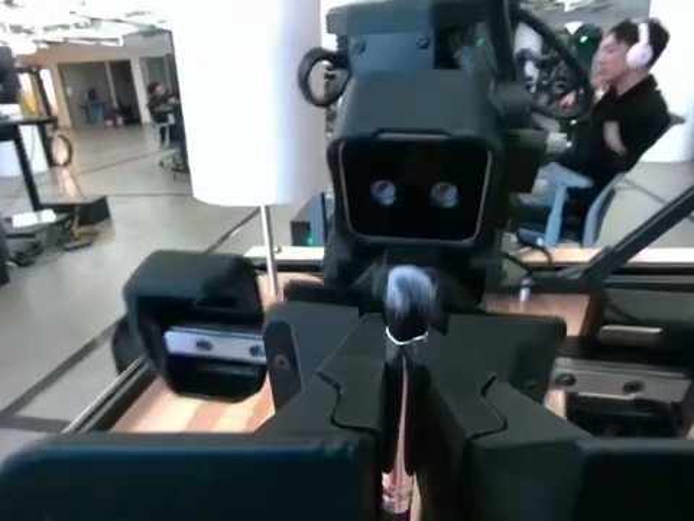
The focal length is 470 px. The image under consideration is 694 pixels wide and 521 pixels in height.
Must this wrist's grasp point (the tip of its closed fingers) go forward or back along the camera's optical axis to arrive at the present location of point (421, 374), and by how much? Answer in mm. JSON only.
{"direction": "back", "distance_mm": 30}

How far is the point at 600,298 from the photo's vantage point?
0.140 meters

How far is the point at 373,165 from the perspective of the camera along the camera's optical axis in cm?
14.0

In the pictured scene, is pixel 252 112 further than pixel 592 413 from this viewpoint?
Yes

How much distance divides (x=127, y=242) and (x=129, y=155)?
6.343 ft

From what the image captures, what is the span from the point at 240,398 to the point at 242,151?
0.347 m

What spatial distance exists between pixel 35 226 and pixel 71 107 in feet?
6.728

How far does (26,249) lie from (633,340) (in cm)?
410.9

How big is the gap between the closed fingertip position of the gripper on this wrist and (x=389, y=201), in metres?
0.056

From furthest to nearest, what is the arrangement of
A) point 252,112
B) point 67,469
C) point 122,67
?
point 122,67 > point 252,112 > point 67,469

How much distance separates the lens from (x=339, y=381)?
0.073m

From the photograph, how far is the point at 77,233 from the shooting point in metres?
3.907

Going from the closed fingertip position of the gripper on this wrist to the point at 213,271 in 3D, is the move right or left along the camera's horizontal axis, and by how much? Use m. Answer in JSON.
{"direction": "left", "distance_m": 0.056}

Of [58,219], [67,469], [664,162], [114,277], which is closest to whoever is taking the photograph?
[67,469]

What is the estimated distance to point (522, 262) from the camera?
0.666 m

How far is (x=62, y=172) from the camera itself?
466.7 cm

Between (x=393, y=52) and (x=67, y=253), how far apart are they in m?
4.109

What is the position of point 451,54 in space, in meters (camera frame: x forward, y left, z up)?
(0.183, -0.041, 0.081)

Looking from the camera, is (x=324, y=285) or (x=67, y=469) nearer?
(x=67, y=469)

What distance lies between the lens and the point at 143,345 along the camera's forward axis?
0.543 feet

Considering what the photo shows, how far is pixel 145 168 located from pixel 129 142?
1.071 feet

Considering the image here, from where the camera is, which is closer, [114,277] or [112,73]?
[114,277]

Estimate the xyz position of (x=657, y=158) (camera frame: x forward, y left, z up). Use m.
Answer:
(4.570, -3.062, 1.006)

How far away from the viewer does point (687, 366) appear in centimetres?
13.6

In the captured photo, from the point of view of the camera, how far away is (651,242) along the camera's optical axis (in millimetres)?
586

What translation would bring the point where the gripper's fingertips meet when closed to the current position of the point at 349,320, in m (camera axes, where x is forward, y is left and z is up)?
(0.033, 0.010, 0.002)

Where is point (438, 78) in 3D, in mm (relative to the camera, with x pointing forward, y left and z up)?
(145, -28, 56)
